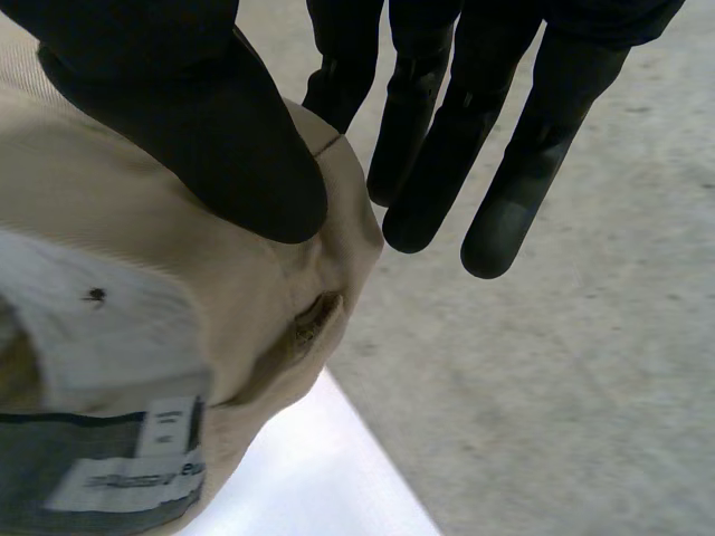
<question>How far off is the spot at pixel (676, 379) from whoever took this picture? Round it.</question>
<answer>That's 22 inches.</answer>
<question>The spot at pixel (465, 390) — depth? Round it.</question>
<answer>The camera is 25 inches from the spot at pixel (465, 390).</answer>
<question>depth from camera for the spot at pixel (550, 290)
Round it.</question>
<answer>It's 24 inches away.</answer>
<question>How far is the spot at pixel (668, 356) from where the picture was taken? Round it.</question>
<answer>Approximately 22 inches.</answer>
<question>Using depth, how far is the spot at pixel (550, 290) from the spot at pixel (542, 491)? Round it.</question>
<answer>Close to 11 inches.</answer>
